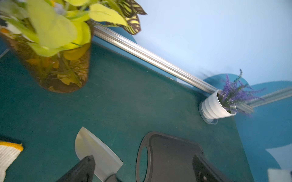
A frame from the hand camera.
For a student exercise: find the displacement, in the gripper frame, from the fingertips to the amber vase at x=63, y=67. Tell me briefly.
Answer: Head 200 millimetres to the left, 33 millimetres up and 193 millimetres forward.
